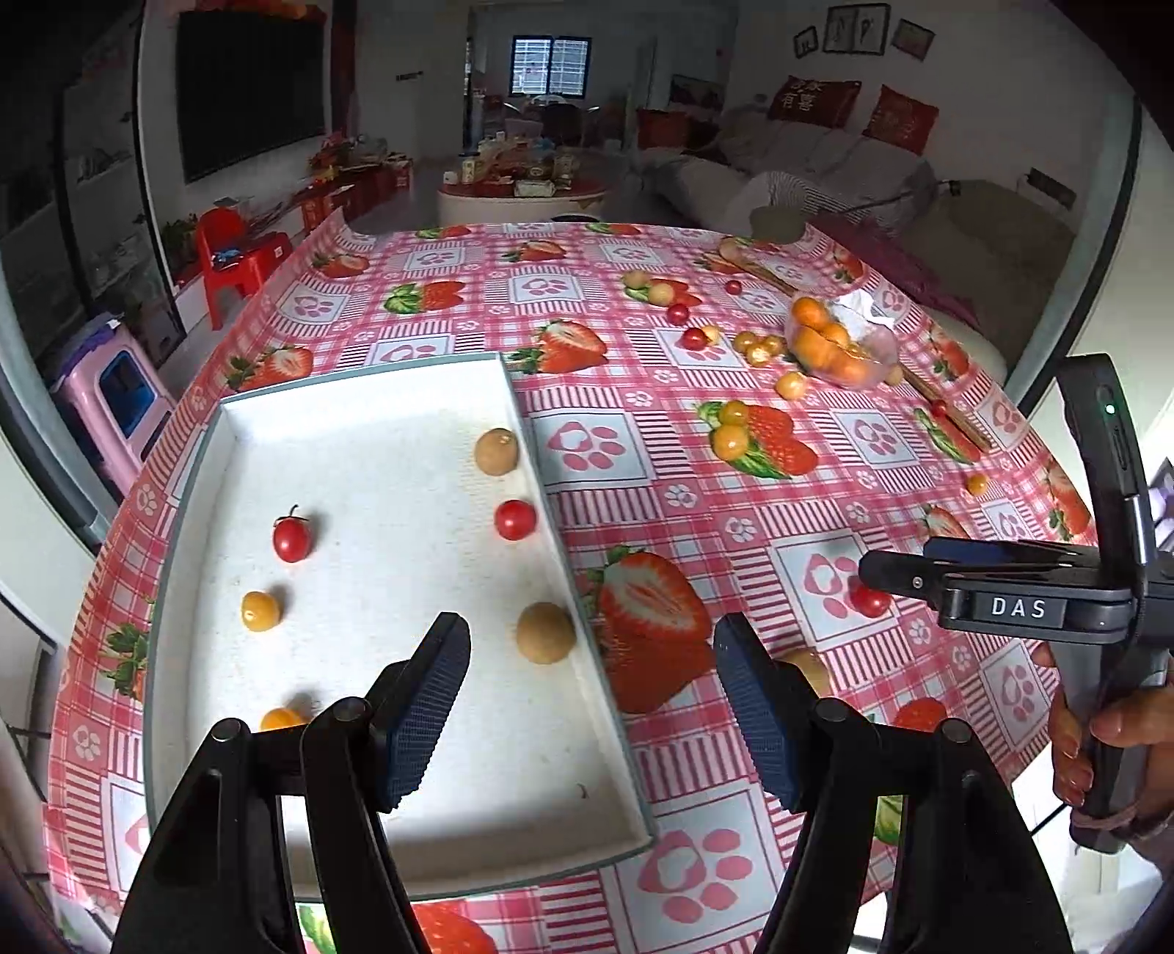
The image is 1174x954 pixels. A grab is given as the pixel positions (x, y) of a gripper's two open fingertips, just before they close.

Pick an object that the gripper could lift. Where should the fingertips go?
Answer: [[762, 384], [813, 404]]

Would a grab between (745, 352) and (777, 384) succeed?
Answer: No

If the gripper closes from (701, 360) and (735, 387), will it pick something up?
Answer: No

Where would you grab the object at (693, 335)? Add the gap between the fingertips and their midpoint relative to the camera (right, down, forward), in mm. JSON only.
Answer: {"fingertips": [[672, 332], [718, 356]], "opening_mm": 49, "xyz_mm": [92, -141, 380]}

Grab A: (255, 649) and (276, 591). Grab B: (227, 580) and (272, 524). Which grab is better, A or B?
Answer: A

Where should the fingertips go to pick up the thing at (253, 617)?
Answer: [[241, 650], [291, 589]]

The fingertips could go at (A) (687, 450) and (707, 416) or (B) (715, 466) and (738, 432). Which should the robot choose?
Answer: B

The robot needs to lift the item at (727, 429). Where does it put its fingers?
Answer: [[707, 426], [751, 468]]

